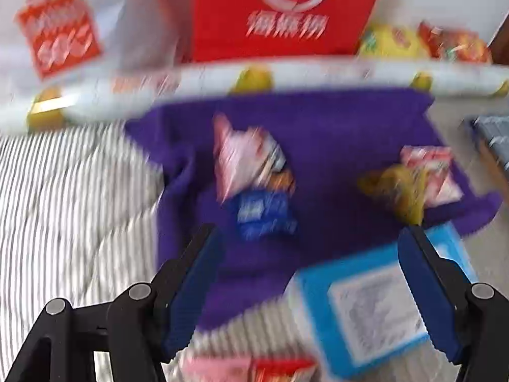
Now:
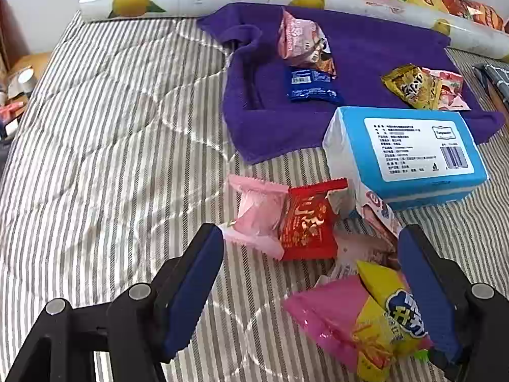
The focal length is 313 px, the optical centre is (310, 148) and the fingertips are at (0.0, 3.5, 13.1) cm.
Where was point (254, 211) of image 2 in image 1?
out of view
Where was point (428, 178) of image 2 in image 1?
[410, 339]
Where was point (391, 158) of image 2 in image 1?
[364, 333]
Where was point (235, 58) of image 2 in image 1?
[167, 200]
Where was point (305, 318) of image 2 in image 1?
out of view
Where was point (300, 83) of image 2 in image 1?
[248, 219]
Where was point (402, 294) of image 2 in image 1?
out of view
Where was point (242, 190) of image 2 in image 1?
[200, 377]
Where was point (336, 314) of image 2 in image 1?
out of view
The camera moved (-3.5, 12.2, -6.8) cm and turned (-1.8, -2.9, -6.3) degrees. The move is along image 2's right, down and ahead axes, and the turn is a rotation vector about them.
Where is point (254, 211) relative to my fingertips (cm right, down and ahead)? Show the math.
Match in image 1: out of view, so can't triangulate
Depth by eye ≈ 23.3 cm
Right of the camera ≈ -4.3 cm
Down from the camera ≈ 4.9 cm
Offset = (right, down, depth) - fingertips = (-4.3, 4.9, 23.3) - (0.0, 3.5, 13.1) = (-4.3, 1.4, 10.2) cm
Between the fingers? no
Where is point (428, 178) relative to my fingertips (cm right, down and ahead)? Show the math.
Match in image 1: (410, 339)
Lens distortion: too large to triangulate
Depth by eye ≈ 26.5 cm
Right of the camera ≈ 10.5 cm
Down from the camera ≈ 2.7 cm
Offset = (right, down, depth) - fingertips = (10.5, 2.7, 26.5) - (0.0, 3.5, 13.1) = (10.5, -0.8, 13.4) cm
Between the fingers? no
